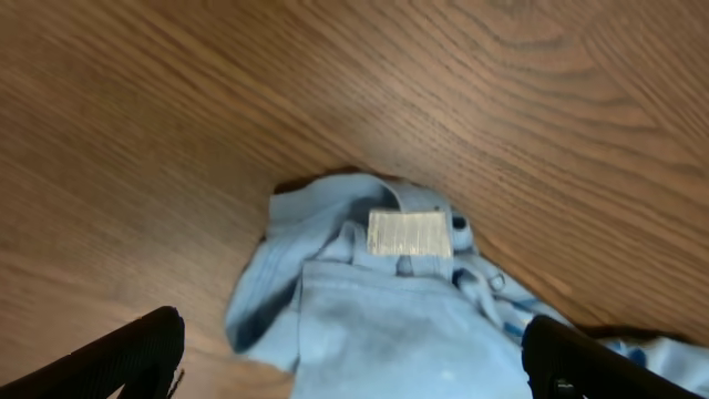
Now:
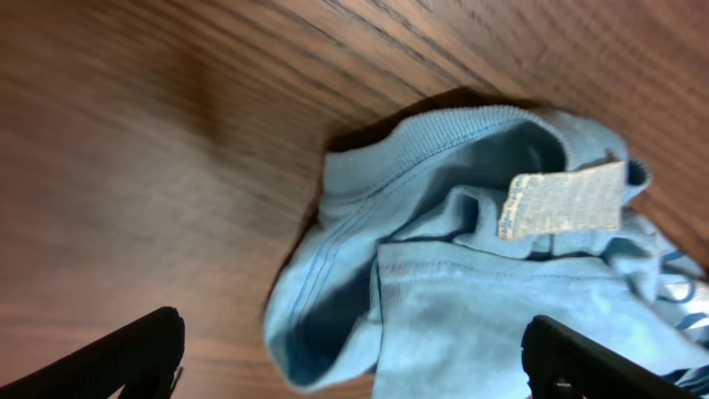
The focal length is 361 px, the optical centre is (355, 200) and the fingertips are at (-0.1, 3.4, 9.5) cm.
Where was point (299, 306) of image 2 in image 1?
[251, 303]
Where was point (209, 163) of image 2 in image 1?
[204, 196]
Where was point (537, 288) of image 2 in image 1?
[407, 300]
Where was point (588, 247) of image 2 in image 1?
[439, 272]
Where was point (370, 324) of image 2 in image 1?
[290, 310]
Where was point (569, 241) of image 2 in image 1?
[423, 265]
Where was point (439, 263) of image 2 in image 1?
[342, 278]
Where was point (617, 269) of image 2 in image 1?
[465, 293]
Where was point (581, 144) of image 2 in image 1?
[412, 199]
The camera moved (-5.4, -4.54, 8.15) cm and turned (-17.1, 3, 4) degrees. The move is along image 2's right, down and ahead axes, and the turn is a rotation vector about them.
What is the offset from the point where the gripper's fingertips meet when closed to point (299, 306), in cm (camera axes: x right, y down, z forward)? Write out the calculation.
Match in image 1: (251, 303)
Lens distortion: small
Corrected for the turn = (251, 303) rotated by (17.1, -3, -4) degrees = (238, 201)
Disparity in y = 201 - 306 = -105 px
Pixels from centre = 201 - 200 = 1 px
Depth = (focal length · move down - pixels from centre · move ahead) / disparity = (361 · (-4.54) - 1 · 8.15) / (-105) = (-1638.94 - 8.15) / (-105) = -1647.09 / (-105) = 15.7 cm
Right of the camera = (x - centre x) · depth / focal length = (299 - 355) · 15.7 / 361 = -2.4 cm
Down from the camera = (y - centre y) · depth / focal length = (306 - 200) · 15.7 / 361 = 4.6 cm
Offset = (right, down, depth) - fingertips = (-2.4, 4.6, 15.7) - (-0.1, 3.4, 9.5) = (-2.3, 1.2, 6.2) cm
If I closed now, would that point be between the fingertips? no
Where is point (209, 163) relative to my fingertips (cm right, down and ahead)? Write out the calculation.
Match in image 1: (204, 196)
Lens distortion: small
Corrected for the turn = (204, 196) rotated by (17.1, -3, -4) degrees = (170, 95)
Disparity in y = 95 - 163 = -68 px
Pixels from centre = 95 - 200 = -105 px
Depth = (focal length · move down - pixels from centre · move ahead) / disparity = (361 · (-4.54) - (-105) · 8.15) / (-68) = (-1638.94 - (-855.75)) / (-68) = -783.19 / (-68) = 11.5 cm
Right of the camera = (x - centre x) · depth / focal length = (209 - 355) · 11.5 / 361 = -4.7 cm
Down from the camera = (y - centre y) · depth / focal length = (163 - 200) · 11.5 / 361 = -1.2 cm
Offset = (right, down, depth) - fingertips = (-4.7, -1.2, 11.5) - (-0.1, 3.4, 9.5) = (-4.6, -4.6, 2.0) cm
If I closed now, would that point be between the fingertips? no
